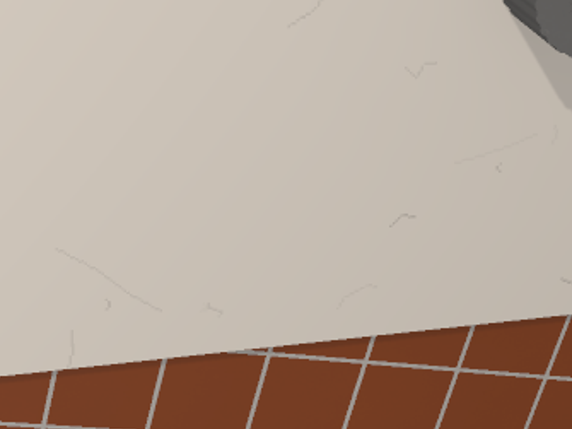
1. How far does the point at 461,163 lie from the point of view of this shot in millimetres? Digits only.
250
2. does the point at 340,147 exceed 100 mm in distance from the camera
yes
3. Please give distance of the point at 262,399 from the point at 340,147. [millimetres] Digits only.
60
